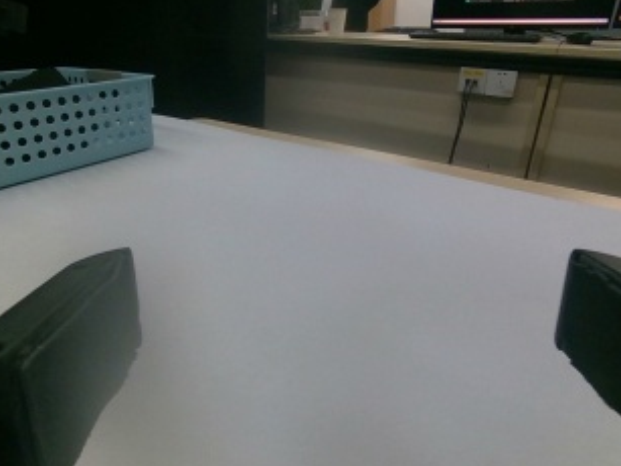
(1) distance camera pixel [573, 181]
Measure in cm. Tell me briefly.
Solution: From the lens, pixel [573, 181] is about 140.7 cm away.
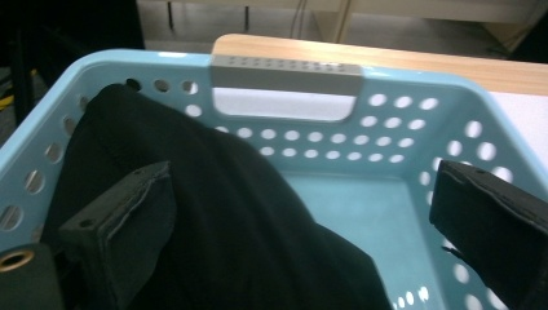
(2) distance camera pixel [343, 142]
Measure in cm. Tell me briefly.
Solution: From the lens, pixel [343, 142] is about 17.9 cm away.
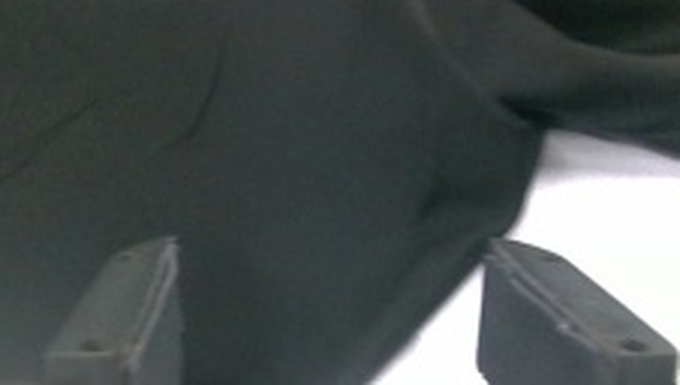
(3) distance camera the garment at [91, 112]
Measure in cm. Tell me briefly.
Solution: From the lens, the garment at [91, 112] is about 16.7 cm away.
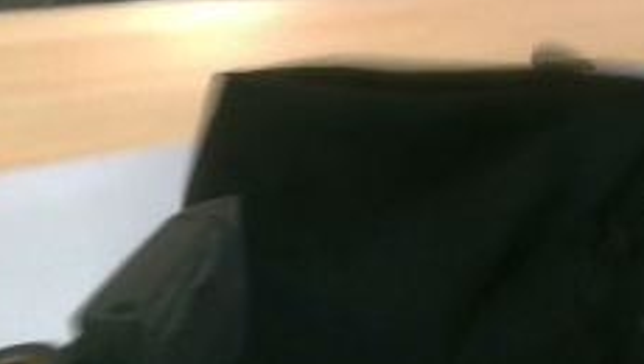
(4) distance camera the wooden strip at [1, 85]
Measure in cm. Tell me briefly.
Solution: From the lens, the wooden strip at [1, 85] is about 28.3 cm away.
